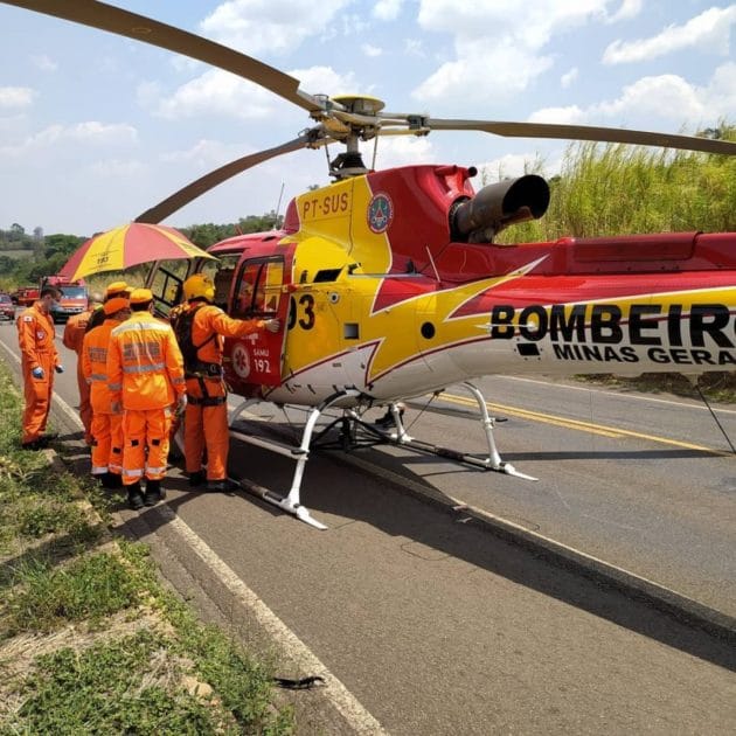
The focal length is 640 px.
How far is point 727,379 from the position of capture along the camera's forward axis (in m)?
11.6

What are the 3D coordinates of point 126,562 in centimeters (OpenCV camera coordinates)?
(-165, 133, 436)

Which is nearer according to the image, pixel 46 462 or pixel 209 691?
pixel 209 691

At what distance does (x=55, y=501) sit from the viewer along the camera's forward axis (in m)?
5.54

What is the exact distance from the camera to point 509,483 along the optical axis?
20.9ft

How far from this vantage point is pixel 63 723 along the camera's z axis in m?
2.75

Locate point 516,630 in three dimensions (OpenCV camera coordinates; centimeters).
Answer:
(87, 152, 371)

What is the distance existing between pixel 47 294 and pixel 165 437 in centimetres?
350

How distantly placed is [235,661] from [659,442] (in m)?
6.29

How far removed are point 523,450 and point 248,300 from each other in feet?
12.0

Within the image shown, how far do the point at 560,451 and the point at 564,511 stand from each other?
201 cm

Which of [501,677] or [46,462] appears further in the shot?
[46,462]

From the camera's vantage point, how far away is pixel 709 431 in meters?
8.38

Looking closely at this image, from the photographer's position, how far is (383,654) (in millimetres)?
3457

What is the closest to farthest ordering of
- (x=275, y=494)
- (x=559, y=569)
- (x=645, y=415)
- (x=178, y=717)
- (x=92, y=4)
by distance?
(x=178, y=717) < (x=92, y=4) < (x=559, y=569) < (x=275, y=494) < (x=645, y=415)

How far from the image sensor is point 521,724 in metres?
2.90

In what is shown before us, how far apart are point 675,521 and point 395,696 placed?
10.9 ft

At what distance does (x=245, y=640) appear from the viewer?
3.55 meters

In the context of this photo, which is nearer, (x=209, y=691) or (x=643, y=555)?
(x=209, y=691)

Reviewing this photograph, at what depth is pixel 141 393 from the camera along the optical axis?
18.3ft

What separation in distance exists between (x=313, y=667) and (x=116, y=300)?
446 centimetres

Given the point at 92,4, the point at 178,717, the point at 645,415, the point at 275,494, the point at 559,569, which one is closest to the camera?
the point at 178,717

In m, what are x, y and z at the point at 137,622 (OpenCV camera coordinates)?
(-1.31, 1.44, 3.62)
